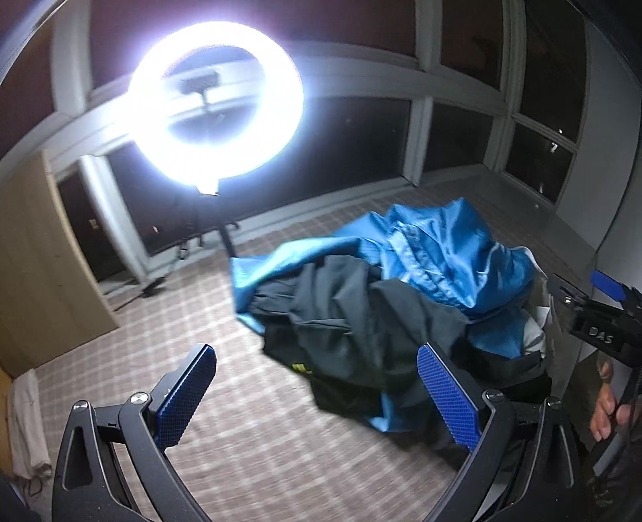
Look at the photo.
Input: Locate a checked cloth with one point. Answer null if you can't see it.
Output: [249, 434]
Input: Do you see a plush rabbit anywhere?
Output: No.
Input: i need the depth for the dark grey garment located at [361, 321]
Answer null if you can't see it.
Output: 0.276 m.
